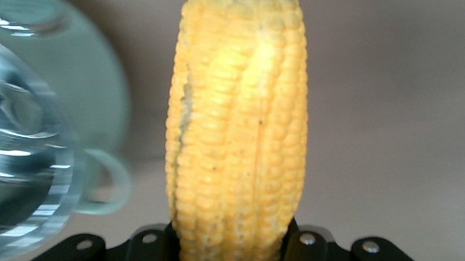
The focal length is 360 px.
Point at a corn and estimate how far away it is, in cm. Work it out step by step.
Position in the image: (237, 161)
Opposite edges: (166, 145), (306, 145)
Apparent size = 306 - 166 = 140 px
Real size: about 4.4 cm
Distance = focal length * real size / apparent size = 360 * 4.4 / 140 = 11.3 cm
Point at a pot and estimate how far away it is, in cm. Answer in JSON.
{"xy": [10, 161], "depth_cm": 33.7}
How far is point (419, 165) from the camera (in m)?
0.454
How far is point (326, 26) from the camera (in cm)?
38.2
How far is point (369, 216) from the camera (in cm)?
48.5
